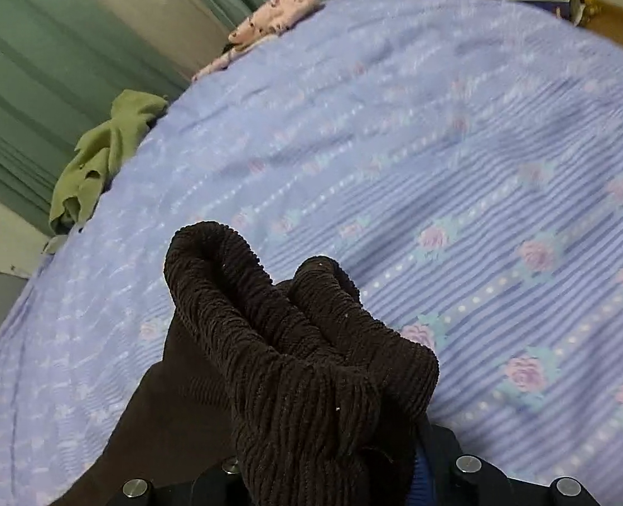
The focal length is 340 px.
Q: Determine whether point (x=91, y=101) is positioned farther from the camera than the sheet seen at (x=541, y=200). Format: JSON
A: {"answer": true}
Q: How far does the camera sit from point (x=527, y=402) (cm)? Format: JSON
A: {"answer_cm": 12.8}
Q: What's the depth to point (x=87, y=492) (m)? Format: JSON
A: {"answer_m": 0.180}
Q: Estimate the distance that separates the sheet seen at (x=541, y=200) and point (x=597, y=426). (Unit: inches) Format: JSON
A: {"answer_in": 5.5}
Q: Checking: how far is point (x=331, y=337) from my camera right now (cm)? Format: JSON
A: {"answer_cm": 10.2}
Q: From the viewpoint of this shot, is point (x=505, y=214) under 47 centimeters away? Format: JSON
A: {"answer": true}
